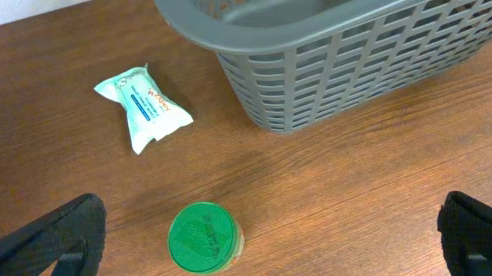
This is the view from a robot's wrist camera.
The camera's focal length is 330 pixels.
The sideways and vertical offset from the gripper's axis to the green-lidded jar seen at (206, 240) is 7 centimetres left and 19 centimetres down.
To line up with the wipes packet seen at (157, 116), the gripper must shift left.
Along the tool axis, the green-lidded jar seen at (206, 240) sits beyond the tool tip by 15 centimetres.
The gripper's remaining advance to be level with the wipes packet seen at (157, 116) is 31 centimetres.
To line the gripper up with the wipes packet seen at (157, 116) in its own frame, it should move 17 centimetres left and 15 centimetres down.
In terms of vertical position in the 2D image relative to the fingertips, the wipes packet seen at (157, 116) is further up.
